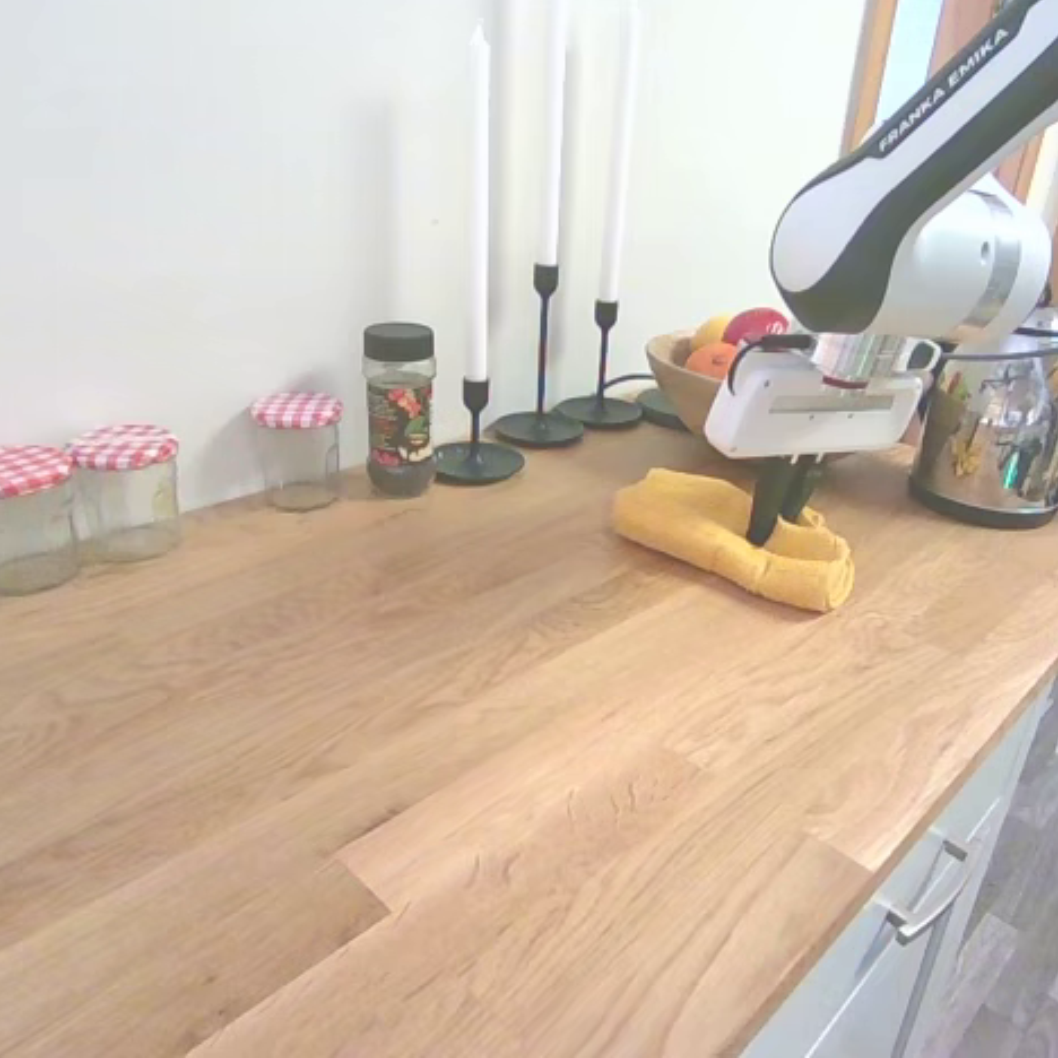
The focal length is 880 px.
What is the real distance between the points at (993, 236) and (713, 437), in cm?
23.2
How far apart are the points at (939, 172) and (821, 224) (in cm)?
7.3
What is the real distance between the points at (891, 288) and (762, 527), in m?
0.286
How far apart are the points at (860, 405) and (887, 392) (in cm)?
2.9
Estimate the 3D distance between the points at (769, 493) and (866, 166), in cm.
30.7
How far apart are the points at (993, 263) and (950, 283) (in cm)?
3.1
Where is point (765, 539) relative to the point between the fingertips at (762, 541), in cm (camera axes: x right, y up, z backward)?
-0.2, 0.2, 1.6
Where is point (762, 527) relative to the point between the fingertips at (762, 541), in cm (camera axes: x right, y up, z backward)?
-0.5, 1.2, 1.7
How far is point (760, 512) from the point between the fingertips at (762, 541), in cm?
3.3
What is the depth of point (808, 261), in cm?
53.0
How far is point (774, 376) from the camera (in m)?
0.656
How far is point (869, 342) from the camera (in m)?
0.651
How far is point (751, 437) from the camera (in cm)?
68.0
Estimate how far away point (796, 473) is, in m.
0.739
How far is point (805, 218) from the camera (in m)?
0.533
